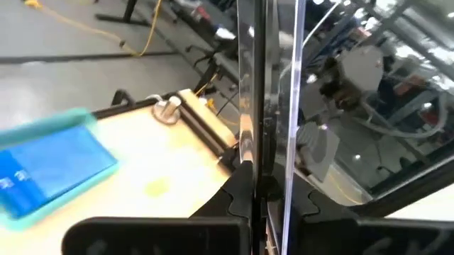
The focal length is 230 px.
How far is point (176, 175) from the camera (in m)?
0.69
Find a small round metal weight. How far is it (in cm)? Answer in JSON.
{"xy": [164, 110], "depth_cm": 80.9}
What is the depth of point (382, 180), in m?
3.41
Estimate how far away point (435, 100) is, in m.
2.97
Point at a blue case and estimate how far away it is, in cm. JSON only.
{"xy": [57, 162], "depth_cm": 49.2}
